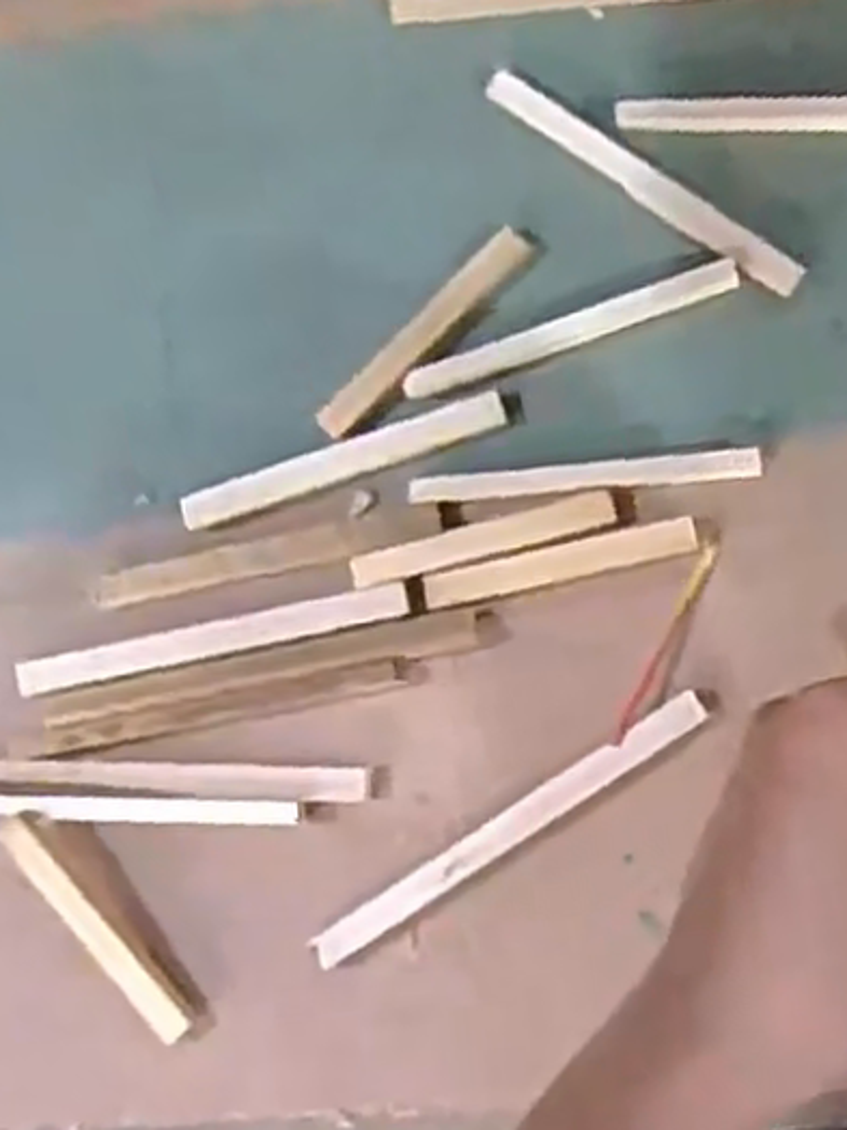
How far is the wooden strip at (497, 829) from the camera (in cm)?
56.6
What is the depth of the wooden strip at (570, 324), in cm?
58.3
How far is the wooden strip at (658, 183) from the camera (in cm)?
58.6
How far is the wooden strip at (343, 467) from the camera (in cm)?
59.1
